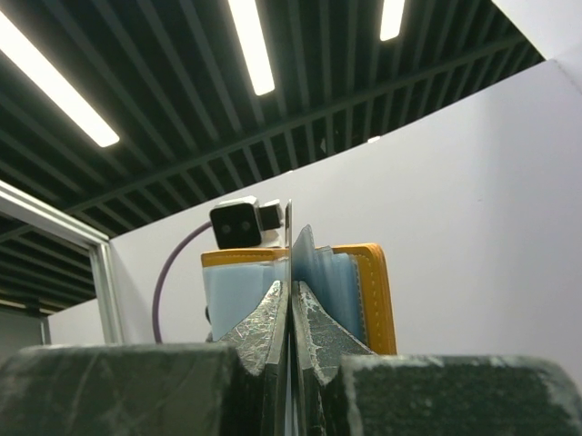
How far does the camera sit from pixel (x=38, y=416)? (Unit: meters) The camera is 0.030 meters from pixel (x=38, y=416).
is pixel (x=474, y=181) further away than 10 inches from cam yes
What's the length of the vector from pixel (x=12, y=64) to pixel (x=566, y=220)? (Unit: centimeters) It's about 226.9 centimeters.
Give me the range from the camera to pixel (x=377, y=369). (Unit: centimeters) 3.2 centimeters, roughly.
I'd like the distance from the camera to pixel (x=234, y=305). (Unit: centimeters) 20.0 centimeters from the camera.
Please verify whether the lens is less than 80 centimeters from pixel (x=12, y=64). no
